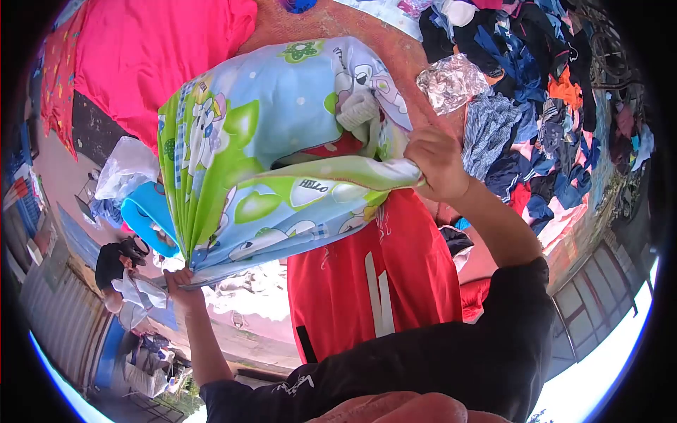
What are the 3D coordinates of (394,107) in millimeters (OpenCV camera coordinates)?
(109, -169, 357)

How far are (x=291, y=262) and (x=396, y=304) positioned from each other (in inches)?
18.56

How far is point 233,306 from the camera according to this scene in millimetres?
1245

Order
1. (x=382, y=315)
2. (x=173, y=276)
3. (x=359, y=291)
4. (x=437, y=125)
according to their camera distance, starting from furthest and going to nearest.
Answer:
(x=437, y=125) → (x=359, y=291) → (x=382, y=315) → (x=173, y=276)

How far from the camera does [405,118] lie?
344 millimetres

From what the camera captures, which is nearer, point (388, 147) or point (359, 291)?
point (388, 147)

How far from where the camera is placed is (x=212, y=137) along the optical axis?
0.430 m

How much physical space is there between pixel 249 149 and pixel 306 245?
0.305m

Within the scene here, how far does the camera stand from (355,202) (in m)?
0.615

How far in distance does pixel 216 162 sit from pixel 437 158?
1.385ft

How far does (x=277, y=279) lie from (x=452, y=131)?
1.355 metres

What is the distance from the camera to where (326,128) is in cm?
45.8

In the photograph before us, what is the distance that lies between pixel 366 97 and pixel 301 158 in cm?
22.9

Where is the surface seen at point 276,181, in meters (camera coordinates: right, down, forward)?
(-0.117, -0.039, 0.426)

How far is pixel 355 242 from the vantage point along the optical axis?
79.3 centimetres

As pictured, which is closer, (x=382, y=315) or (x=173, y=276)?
(x=173, y=276)

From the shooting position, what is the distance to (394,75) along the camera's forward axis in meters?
0.708

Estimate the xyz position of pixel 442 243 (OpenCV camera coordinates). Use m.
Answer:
(0.328, 0.132, 0.593)

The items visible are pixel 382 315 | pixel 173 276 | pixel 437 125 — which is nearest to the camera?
pixel 173 276

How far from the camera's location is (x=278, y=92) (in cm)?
41.7

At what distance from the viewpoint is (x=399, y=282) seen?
547 millimetres

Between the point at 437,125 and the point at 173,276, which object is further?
the point at 437,125

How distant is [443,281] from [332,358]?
0.373 metres
